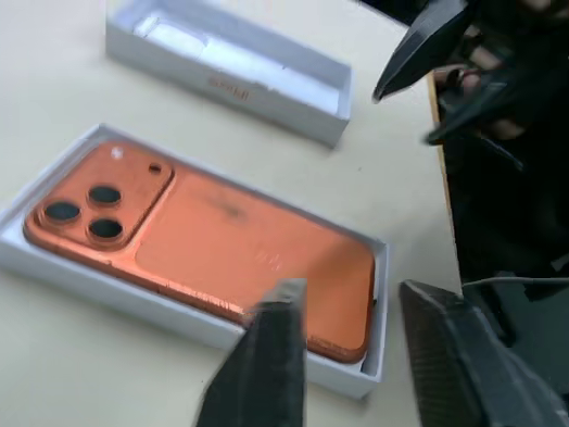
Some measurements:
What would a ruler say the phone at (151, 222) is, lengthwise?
15.4 cm
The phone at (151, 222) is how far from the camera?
19.3 cm
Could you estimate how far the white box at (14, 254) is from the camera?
16.2 cm
